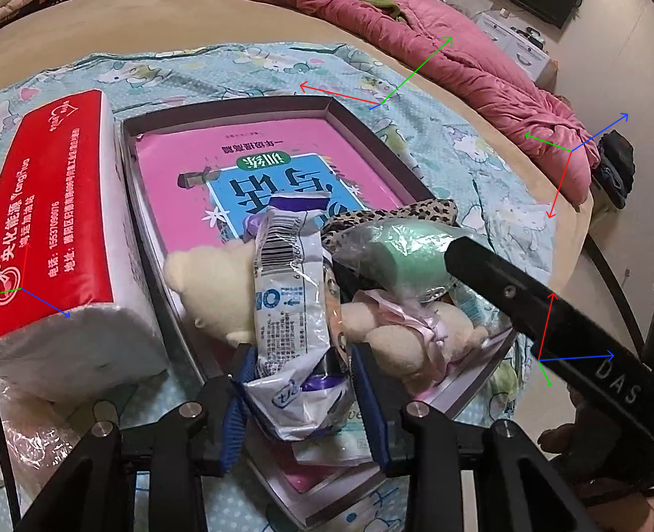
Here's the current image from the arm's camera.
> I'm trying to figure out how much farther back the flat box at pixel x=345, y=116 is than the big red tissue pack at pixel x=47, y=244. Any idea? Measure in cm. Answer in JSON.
{"value_cm": 22.8}
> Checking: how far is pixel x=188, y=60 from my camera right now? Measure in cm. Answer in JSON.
{"value_cm": 34.3}
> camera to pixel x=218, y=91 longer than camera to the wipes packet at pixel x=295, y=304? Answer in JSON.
{"value": true}
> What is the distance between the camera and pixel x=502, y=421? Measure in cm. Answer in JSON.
{"value_cm": 6.7}
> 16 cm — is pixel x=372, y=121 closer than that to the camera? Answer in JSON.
{"value": false}
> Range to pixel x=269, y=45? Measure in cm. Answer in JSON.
{"value_cm": 44.2}
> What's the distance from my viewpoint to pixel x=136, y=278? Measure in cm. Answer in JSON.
{"value_cm": 11.3}
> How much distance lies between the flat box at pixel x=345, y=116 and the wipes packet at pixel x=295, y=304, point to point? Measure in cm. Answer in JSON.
{"value_cm": 26.0}
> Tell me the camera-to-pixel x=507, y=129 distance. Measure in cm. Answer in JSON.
{"value_cm": 55.4}
